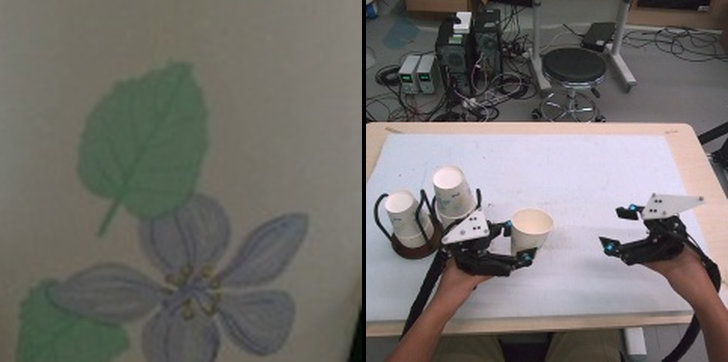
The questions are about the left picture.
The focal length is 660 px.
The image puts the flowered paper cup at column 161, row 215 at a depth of 0.068m.
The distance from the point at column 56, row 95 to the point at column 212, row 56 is 0.016m.
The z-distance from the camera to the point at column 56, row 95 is 0.065m.
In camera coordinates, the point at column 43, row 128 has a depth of 0.066m.
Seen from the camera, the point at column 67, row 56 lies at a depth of 0.063m.
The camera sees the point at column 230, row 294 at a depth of 0.072m.
